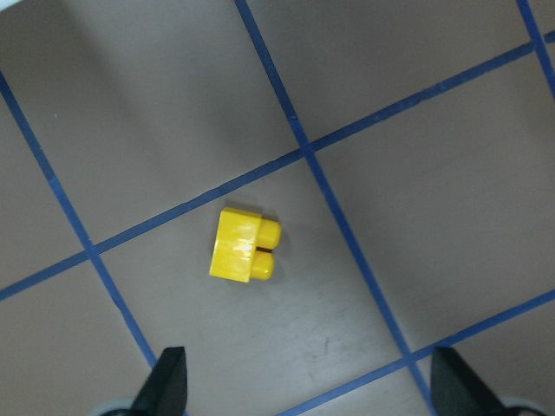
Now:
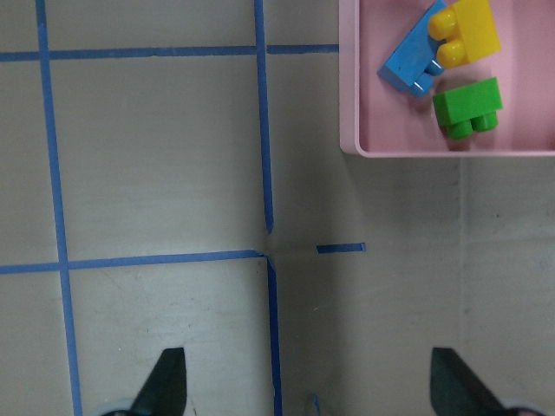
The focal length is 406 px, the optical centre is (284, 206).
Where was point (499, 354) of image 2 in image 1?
out of view
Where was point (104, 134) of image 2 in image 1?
[412, 205]
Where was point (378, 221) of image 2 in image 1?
out of view
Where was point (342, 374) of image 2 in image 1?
out of view
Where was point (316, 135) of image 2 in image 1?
out of view
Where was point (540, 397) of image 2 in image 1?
out of view
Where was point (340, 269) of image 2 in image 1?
out of view
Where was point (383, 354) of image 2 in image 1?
out of view
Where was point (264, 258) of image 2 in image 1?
out of view
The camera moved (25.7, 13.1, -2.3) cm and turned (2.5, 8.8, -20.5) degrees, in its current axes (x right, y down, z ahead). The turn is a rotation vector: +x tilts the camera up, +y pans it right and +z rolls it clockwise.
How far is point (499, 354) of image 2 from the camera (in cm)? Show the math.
In image 1: out of view, so can't triangulate
Estimated depth ≈ 53.5 cm
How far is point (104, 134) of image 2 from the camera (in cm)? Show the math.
In image 1: (412, 205)
Lens distortion: small
With the camera's turn undone = (412, 205) rotated by (-2.5, -8.8, 20.5) degrees = (337, 255)
Shift in x = 337 - 104 = 233 px
Pixels from centre = 337 - 284 = 53 px
Depth = (focal length * move right - pixels from centre * move ahead) / shift = (406 * 25.7 - 53 * (-2.3)) / 233 = (10434.2 - (-121.9)) / 233 = 10556.1 / 233 = 45.3 cm
